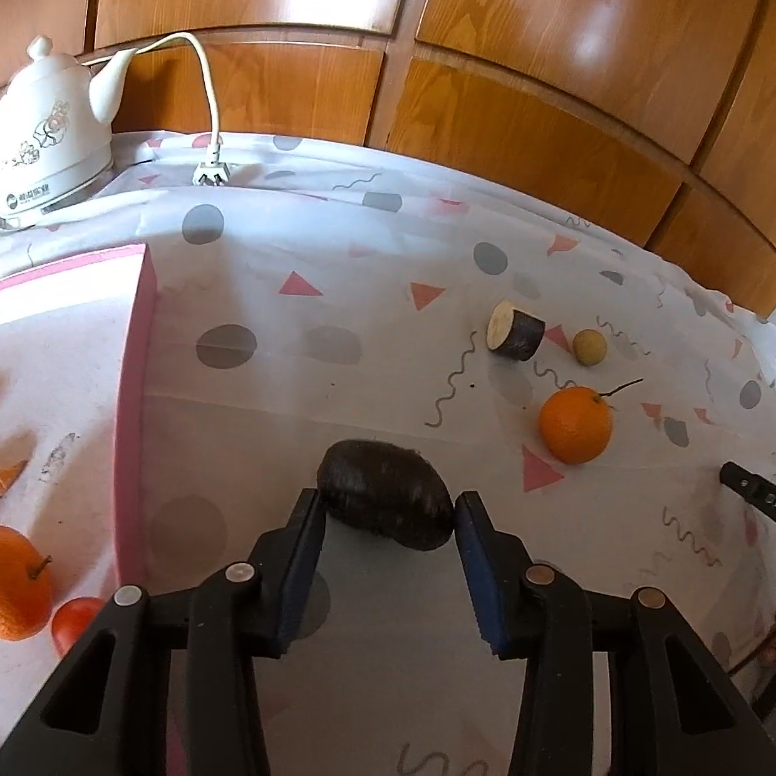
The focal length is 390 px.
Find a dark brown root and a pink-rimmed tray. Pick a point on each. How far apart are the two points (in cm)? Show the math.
Dark brown root: pixel (379, 488), depth ≈ 10.6 cm
Pink-rimmed tray: pixel (132, 401), depth ≈ 12.5 cm
Gap across the image ≈ 9.9 cm
Depth gap = 12.5 - 10.6 = 1.9 cm
Distance = sqrt(gap across the image^2 + depth gap^2) = sqrt(9.9^2 + 1.9^2) = 10.1 cm
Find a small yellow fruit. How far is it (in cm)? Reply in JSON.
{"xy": [589, 347], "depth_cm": 23.4}
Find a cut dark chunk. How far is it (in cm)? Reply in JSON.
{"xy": [514, 336], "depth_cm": 20.6}
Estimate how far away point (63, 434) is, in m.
0.12
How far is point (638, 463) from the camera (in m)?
0.20
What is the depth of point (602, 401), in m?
0.17
